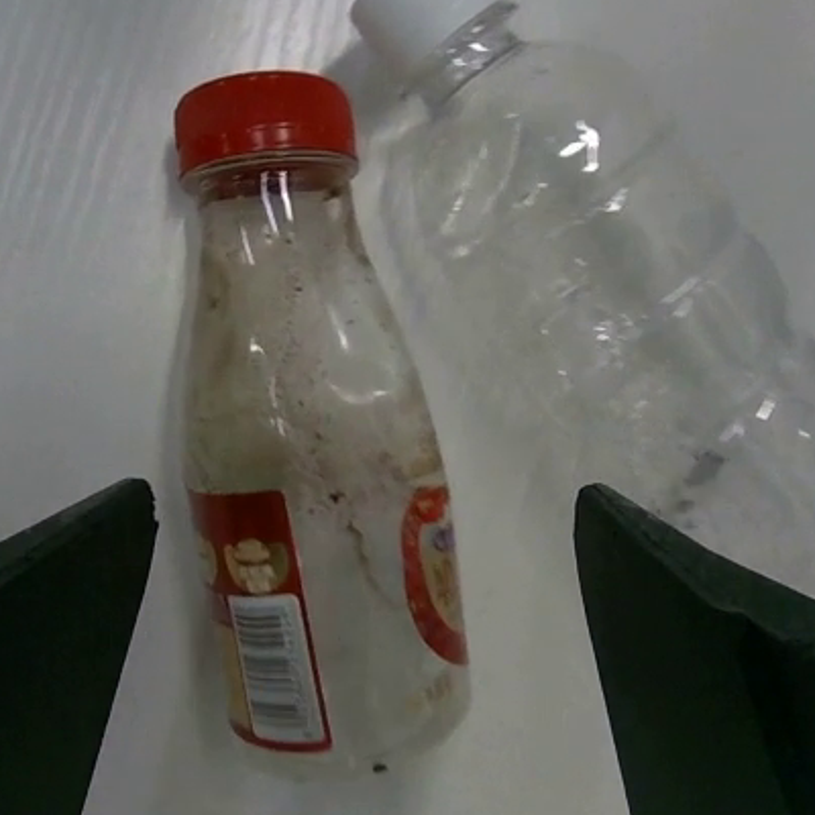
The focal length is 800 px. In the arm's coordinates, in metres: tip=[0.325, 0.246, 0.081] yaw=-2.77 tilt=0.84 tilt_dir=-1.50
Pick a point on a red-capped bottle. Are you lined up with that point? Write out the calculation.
Red-capped bottle: pixel (314, 506)
Where the gripper would land if it went straight down: (334, 481)
Gap right in the image ≈ -0.004 m
Gap up in the image ≈ -0.005 m
Image right, in the arm's axes = (cos(yaw), sin(yaw)) = (cos(-2.77), sin(-2.77)) = (-0.932, -0.363)
Image up, in the arm's axes = (-sin(yaw), cos(yaw)) = (0.363, -0.932)
Move = gap right × image right + gap up × image up = -0.004 × (-0.932, -0.363) + (-0.005) × (0.363, -0.932) = (0.002, 0.006) m
Target = tip + move = (0.325, 0.246) + (0.002, 0.006) = (0.327, 0.252) m
Distance to move = √(0.002² + 0.006²) = 0.006 m
Lined up (within 0.02 m)? 0.006 < 0.02, so yes
